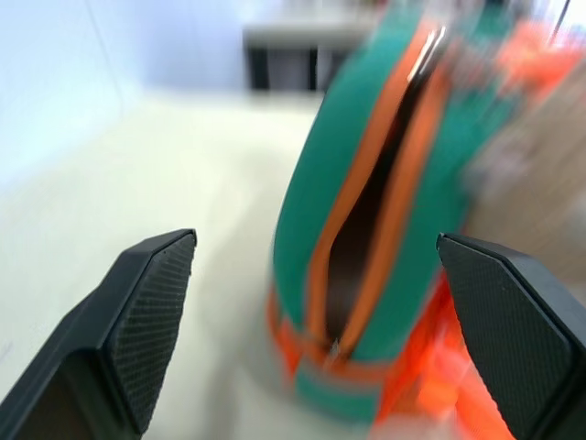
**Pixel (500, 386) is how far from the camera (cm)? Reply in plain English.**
The depth of pixel (500, 386) is 7.3 cm.

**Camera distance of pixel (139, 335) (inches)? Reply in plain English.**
The camera sees pixel (139, 335) at a depth of 2.6 in.

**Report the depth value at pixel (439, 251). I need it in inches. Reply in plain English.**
Seen from the camera, pixel (439, 251) lies at a depth of 4.1 in.

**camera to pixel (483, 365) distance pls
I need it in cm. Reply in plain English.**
The estimated depth of pixel (483, 365) from the camera is 7.9 cm.

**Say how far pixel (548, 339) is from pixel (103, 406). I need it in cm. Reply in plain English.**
Pixel (548, 339) and pixel (103, 406) sit about 7.7 cm from each other.

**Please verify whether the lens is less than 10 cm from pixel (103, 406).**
Yes.

